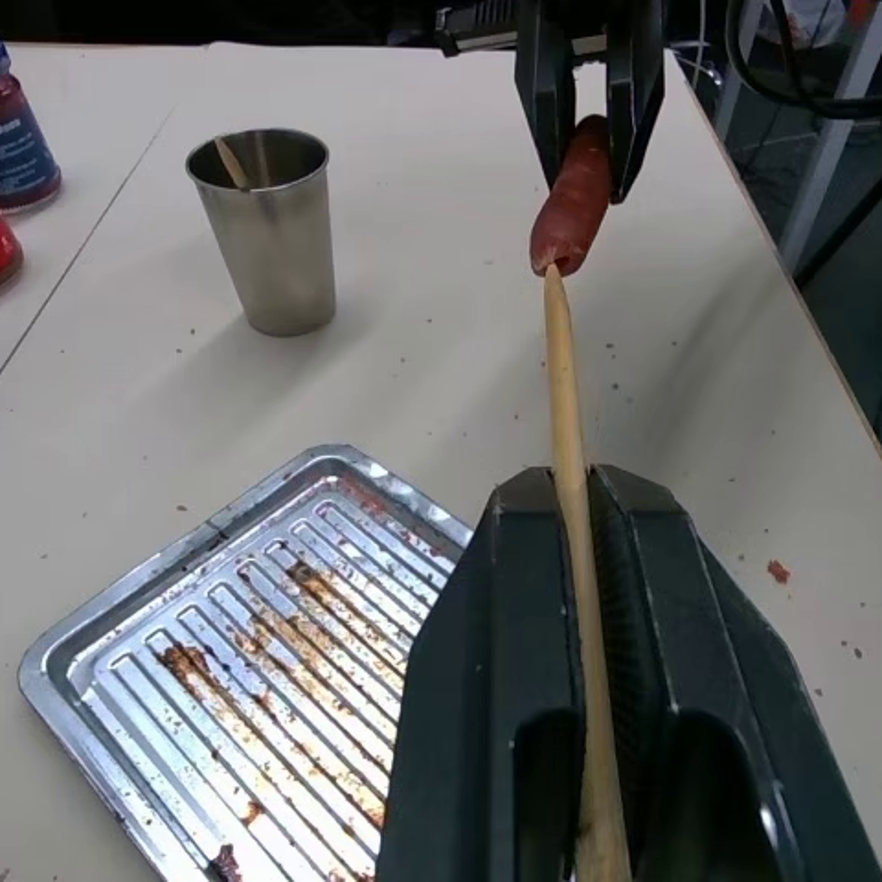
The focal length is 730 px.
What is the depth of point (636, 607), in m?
0.068
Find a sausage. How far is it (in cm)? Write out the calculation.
Position in the image: (559, 237)
Edge pixels: (551, 188), (605, 211)
Apparent size = sqrt((605 - 551)^2 + (211 - 188)^2) = 59 px
Actual size ≈ 1.4 cm
Depth = focal length * actual size / apparent size = 730 * 1.4 / 59 = 17.3 cm
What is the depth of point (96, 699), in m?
0.224
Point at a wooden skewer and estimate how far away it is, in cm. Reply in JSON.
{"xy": [596, 849], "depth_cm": 6.4}
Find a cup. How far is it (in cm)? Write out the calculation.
Position in the image: (272, 230)
Edge pixels: (255, 131), (266, 333)
Apparent size = sqrt((266 - 255)^2 + (333 - 131)^2) = 202 px
Actual size ≈ 9.7 cm
Depth = focal length * actual size / apparent size = 730 * 9.7 / 202 = 35.1 cm
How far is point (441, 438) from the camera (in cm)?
32.2
